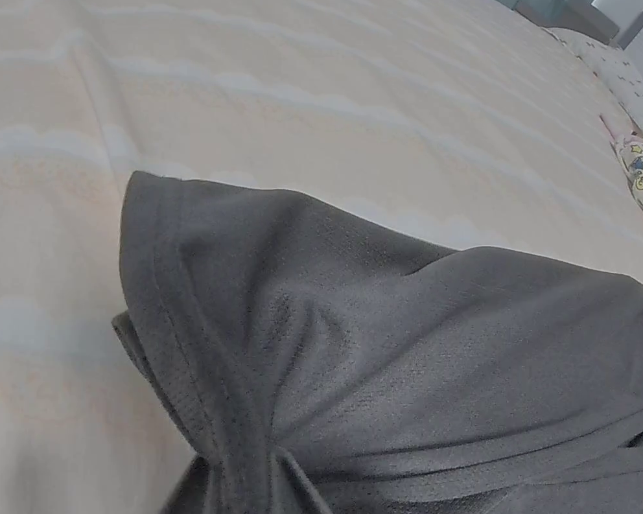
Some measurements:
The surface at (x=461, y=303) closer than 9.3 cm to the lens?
No.
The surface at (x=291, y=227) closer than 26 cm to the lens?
Yes.
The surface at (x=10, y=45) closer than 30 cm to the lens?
Yes.
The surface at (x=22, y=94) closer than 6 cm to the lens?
No.
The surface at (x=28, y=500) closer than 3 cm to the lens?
No.
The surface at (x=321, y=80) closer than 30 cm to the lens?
Yes.
